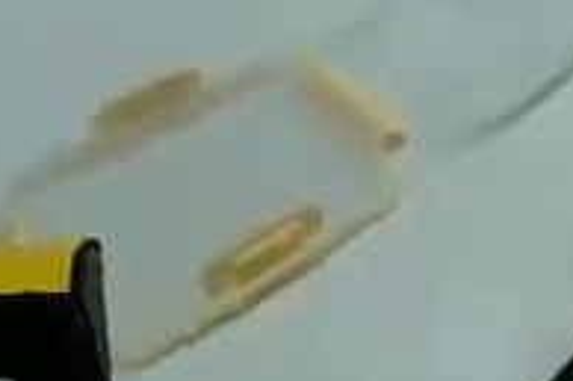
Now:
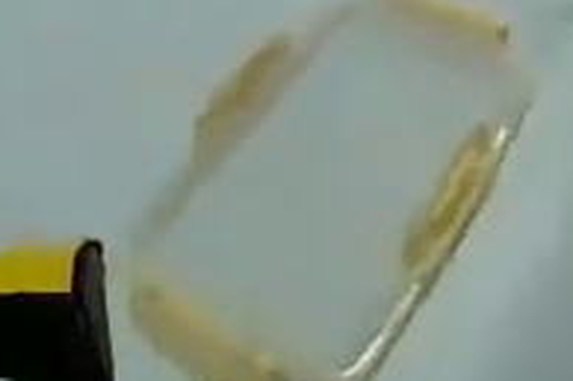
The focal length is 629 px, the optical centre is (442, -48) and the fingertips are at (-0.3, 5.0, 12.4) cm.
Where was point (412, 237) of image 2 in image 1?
[210, 269]
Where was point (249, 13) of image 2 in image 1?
[191, 45]
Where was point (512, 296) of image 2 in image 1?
[286, 360]
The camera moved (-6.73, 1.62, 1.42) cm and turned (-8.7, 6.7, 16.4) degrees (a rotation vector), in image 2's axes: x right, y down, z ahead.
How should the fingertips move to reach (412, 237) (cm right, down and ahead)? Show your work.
In image 1: (210, 269)
Lens distortion: too large to triangulate
Estimated depth ≈ 19.7 cm
Right of the camera ≈ -1.0 cm
Down from the camera ≈ 9.7 cm
From the fingertips = (right, down, depth) - fingertips = (-1.0, 9.7, 19.7) - (-0.3, 5.0, 12.4) = (-0.7, 4.7, 7.3) cm
Would closing now pinch that exact spot? no
